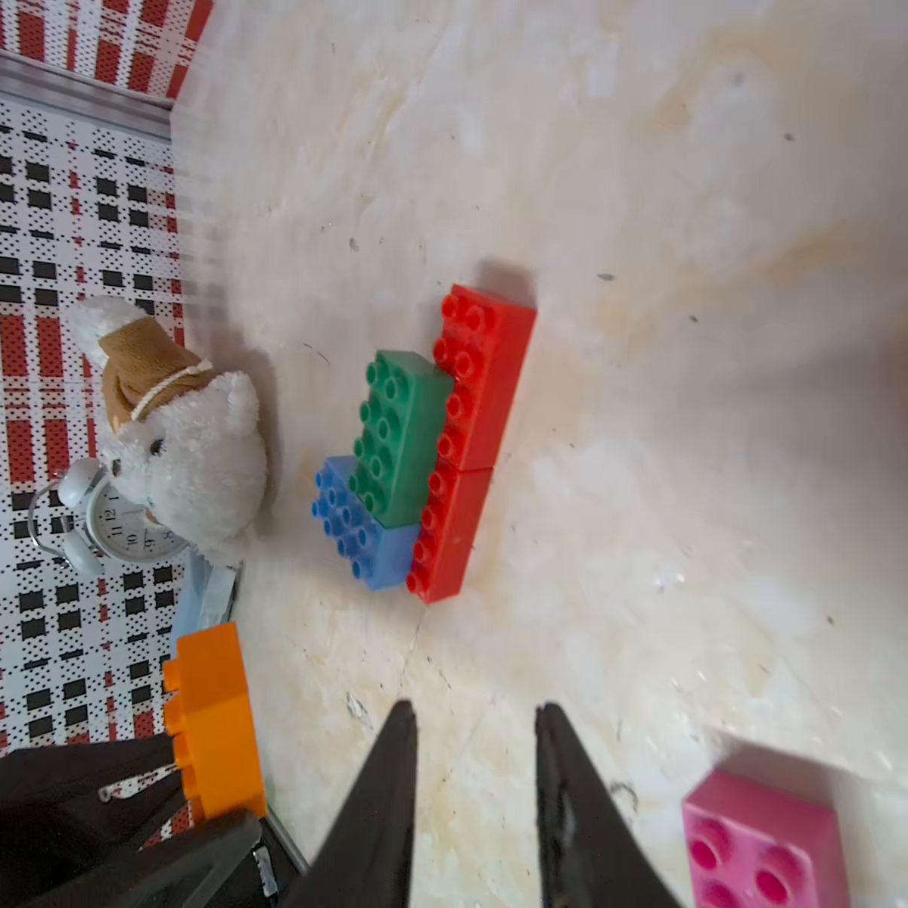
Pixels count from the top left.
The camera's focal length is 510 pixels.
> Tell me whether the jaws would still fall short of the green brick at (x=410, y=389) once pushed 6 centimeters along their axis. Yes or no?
yes
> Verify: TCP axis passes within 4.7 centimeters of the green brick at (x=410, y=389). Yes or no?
yes
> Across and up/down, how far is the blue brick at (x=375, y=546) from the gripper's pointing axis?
3.9 centimeters to the left, then 4.7 centimeters down
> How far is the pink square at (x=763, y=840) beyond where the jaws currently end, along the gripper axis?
0.8 centimeters
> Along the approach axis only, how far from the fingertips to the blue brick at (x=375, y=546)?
11.7 centimeters
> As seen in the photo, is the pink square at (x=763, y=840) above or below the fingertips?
below
